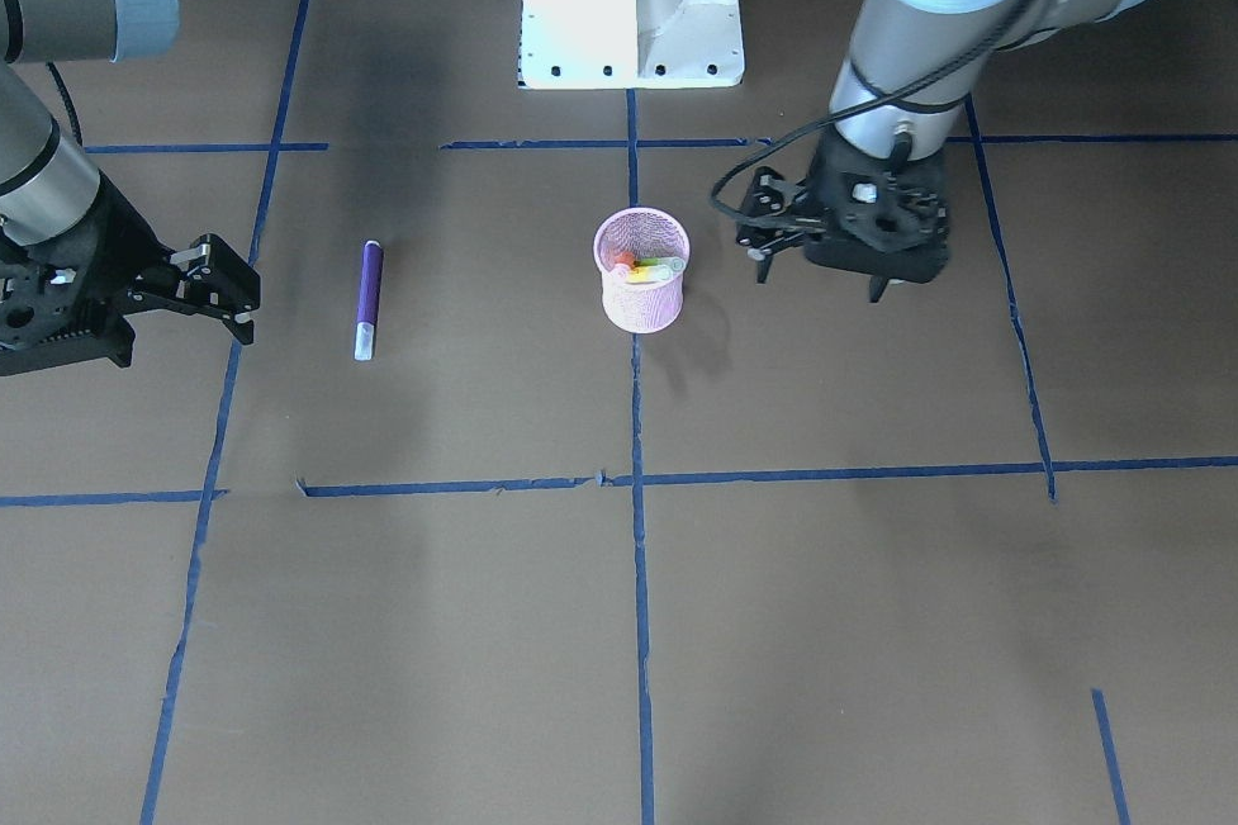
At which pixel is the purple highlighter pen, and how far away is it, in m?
(369, 311), 0.881 m
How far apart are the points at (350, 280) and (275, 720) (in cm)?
42.4
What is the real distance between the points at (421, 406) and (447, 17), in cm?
51.2
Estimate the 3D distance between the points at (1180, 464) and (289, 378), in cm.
88.4
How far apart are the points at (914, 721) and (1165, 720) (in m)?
0.223
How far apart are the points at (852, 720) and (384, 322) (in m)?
0.586
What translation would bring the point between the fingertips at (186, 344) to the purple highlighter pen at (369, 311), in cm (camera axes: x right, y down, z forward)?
6.0, -4.1, 21.2
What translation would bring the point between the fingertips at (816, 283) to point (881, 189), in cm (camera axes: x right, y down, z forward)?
2.1, -4.4, -14.6
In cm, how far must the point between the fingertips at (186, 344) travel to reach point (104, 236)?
15.7
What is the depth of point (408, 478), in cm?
82.5
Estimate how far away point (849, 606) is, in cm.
79.3
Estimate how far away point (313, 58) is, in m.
1.022
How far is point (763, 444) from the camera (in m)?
0.855
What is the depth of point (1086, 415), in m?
0.884
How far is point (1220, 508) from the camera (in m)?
0.849
